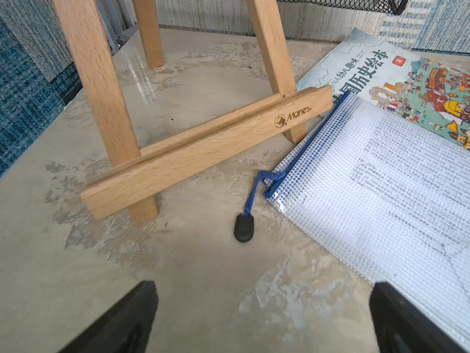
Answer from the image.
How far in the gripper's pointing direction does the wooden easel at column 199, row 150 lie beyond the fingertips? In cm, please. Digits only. 7.0
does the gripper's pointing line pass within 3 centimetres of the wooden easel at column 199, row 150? Nope.
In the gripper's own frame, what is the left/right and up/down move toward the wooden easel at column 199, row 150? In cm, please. left 4.4 and up 3.1
